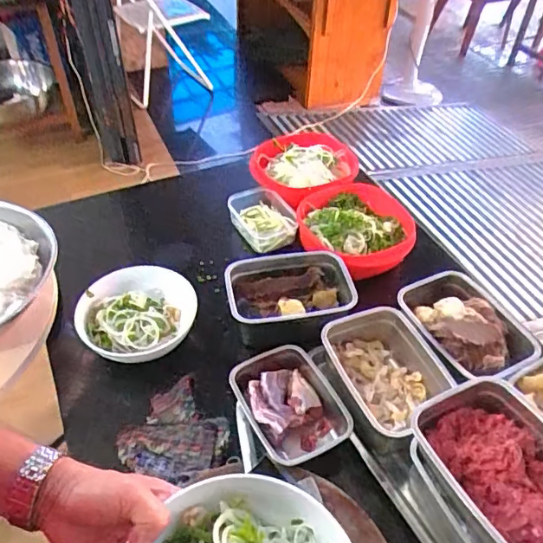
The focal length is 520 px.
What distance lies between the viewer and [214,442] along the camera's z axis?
0.735 meters

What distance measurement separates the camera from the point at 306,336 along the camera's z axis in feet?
2.820

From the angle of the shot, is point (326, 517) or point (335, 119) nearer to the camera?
point (326, 517)

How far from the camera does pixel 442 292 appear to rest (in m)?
0.911

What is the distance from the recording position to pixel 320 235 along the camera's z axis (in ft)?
3.186

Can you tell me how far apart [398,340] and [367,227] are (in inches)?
8.94

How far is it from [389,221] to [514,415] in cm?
46.0

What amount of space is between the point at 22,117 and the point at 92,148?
272 millimetres

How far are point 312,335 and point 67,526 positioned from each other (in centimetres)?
51.3

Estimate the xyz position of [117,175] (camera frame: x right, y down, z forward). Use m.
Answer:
(-0.644, -0.401, 2.183)

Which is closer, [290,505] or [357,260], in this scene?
[290,505]

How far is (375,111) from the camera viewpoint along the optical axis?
260.4 centimetres

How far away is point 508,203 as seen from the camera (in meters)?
2.477

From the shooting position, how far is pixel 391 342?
0.860 meters

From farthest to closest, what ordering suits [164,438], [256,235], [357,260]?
[256,235] > [357,260] > [164,438]

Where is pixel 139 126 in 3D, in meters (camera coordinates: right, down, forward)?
(-0.592, -0.650, 2.356)

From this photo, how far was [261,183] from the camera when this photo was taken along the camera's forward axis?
1080 millimetres

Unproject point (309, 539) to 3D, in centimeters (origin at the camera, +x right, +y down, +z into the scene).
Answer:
(3.2, 22.7, 43.1)

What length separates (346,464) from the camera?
2.367 feet

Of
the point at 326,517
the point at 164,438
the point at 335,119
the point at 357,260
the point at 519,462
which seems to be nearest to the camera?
the point at 326,517

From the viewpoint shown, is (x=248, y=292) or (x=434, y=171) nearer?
(x=248, y=292)

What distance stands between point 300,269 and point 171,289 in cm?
22.8

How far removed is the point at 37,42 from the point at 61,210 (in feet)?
3.878
